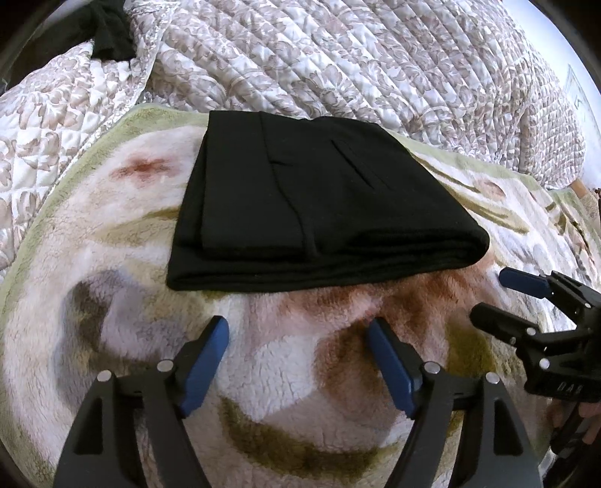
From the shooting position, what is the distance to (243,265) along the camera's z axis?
0.370 feet

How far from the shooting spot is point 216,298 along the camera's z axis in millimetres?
116

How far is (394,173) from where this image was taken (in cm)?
15.6

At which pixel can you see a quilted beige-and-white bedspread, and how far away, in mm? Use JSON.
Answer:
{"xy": [338, 64], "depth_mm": 261}

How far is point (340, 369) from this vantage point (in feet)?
0.326

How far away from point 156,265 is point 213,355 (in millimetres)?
65

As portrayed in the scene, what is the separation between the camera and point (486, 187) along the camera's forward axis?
26.3 centimetres

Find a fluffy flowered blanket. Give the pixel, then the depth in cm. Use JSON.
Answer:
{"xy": [113, 308], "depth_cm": 9.1}

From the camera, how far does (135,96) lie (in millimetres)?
214

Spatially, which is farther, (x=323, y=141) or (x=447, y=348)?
(x=323, y=141)

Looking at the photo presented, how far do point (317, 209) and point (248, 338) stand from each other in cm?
7.6

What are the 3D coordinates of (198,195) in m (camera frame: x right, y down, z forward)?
(-0.067, -0.042, 0.144)

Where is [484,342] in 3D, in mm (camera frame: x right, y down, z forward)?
(116, 52, 101)

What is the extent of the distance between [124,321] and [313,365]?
97 millimetres

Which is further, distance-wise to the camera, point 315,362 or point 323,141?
point 323,141

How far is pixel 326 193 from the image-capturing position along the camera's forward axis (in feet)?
0.440

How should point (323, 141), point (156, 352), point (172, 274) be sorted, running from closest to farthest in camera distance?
1. point (156, 352)
2. point (172, 274)
3. point (323, 141)

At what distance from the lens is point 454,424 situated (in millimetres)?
75

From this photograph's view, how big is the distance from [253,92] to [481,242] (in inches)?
13.49
